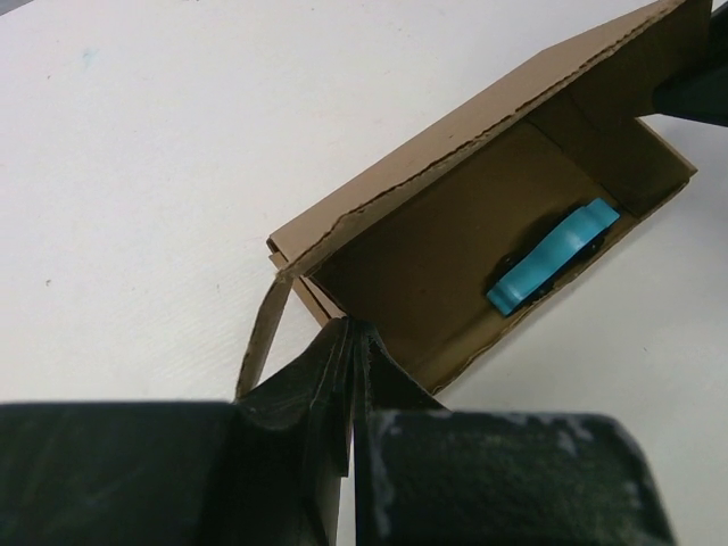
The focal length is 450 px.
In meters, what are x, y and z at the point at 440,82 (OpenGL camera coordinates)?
(0.047, 0.122, -0.285)

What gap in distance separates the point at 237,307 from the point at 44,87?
0.219 metres

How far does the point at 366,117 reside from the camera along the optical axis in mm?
281

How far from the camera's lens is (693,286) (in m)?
0.233

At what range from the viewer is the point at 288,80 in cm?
29.4

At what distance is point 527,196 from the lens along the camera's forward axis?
0.257 metres

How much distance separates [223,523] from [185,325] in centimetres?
22.8

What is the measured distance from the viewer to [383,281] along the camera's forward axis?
0.246 m

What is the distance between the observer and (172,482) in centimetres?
3.1

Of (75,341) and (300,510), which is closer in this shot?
(300,510)

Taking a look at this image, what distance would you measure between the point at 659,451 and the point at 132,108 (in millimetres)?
364

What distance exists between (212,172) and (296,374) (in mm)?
217

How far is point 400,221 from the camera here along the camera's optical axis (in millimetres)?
253

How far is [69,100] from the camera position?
0.303m

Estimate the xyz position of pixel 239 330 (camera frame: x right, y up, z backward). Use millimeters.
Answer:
(-70, -31, -245)

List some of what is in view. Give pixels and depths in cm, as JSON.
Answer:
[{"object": "open box", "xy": [454, 239], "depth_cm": 25.1}]

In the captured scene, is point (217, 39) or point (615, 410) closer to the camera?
point (615, 410)

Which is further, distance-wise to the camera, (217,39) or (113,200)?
(217,39)
